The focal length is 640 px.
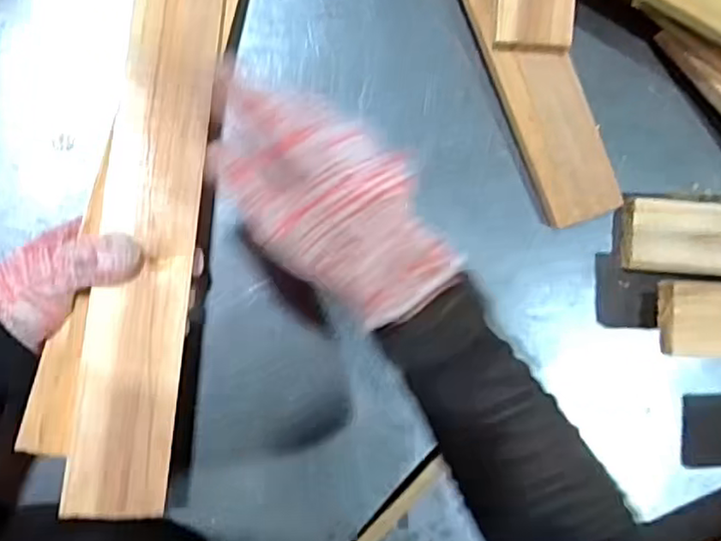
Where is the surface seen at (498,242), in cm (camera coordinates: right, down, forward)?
(11.4, -2.6, 55.4)

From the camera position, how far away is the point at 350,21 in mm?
495

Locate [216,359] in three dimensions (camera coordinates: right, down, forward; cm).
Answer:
(-11.3, 6.7, 48.9)

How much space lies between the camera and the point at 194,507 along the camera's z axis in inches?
19.22

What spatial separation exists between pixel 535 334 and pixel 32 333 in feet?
1.29

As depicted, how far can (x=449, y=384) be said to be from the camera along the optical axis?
0.34m

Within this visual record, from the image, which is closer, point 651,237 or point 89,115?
point 89,115

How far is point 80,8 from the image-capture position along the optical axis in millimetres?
444

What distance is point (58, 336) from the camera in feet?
1.24

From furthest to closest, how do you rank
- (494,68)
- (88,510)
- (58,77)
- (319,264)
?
(494,68) → (58,77) → (88,510) → (319,264)

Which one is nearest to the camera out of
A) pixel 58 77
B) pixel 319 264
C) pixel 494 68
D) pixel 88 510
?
pixel 319 264

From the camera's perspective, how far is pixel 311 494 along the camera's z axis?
52.1 cm

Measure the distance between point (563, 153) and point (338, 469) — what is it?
0.31 m

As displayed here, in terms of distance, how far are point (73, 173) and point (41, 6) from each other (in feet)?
0.41

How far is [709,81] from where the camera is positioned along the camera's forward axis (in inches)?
22.37

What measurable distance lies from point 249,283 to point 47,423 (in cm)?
17.3

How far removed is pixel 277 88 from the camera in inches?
19.10

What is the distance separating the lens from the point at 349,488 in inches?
20.75

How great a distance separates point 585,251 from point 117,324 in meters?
0.39

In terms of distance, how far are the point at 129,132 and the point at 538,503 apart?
0.31 metres

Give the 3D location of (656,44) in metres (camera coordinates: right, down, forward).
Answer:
(0.251, -0.197, 0.562)

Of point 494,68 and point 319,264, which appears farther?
point 494,68
